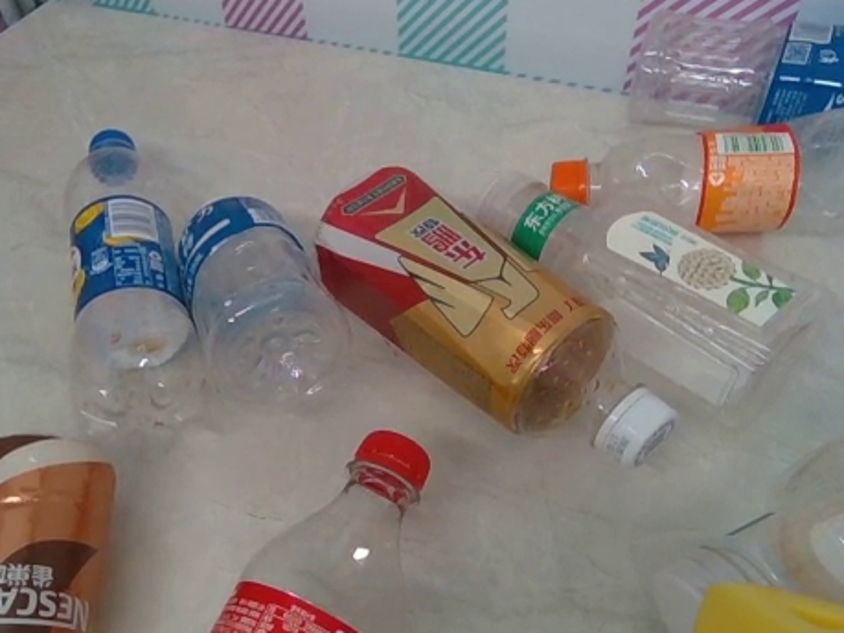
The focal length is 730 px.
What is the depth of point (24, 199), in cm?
50.8
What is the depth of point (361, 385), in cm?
36.4
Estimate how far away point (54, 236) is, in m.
0.48
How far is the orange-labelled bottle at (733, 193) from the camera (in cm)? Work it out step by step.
Real size ≈ 5.2 cm
Edges: (725, 128), (738, 233)
Apparent size = √((738 − 725)² + (233 − 128)²) = 106 px
Distance = focal length × real size / apparent size = 730 × 5.2 / 106 = 35.8 cm
